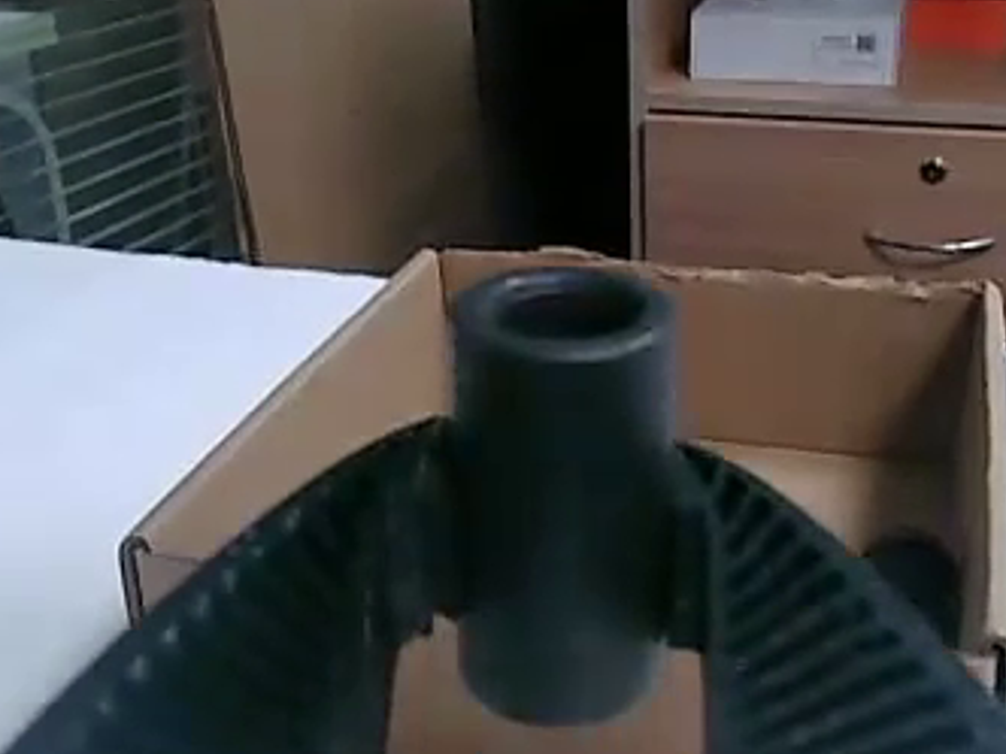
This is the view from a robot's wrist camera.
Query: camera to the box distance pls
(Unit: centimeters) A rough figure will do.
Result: 33cm
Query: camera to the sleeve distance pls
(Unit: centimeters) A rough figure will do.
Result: 11cm
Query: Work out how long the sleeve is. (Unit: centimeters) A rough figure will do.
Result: 4cm
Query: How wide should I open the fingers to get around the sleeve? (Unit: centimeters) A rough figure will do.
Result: 2cm
